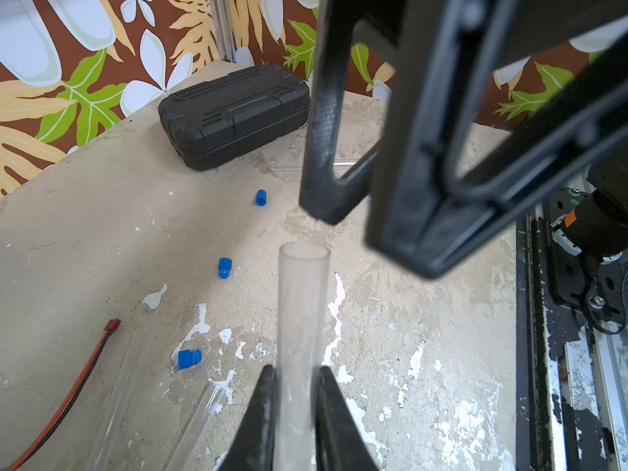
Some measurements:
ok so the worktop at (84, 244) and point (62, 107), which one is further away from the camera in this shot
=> Point (62, 107)
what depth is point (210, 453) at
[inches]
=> ~9 inches
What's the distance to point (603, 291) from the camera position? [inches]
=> ~13 inches
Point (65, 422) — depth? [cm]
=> ~23 centimeters
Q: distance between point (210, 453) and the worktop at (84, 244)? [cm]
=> ~29 centimeters
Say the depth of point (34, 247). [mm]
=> ~324 millimeters
